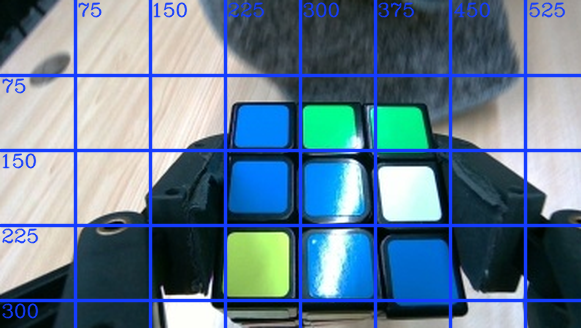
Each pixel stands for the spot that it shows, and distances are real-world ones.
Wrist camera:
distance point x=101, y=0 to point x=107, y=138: 252 millimetres
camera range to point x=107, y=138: 291 millimetres
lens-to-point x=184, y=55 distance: 325 millimetres
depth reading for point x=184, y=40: 339 millimetres
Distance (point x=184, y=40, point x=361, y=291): 332 millimetres
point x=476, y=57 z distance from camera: 210 millimetres
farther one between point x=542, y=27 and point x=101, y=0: point x=101, y=0
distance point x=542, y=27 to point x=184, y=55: 292 millimetres
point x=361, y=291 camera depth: 67 millimetres
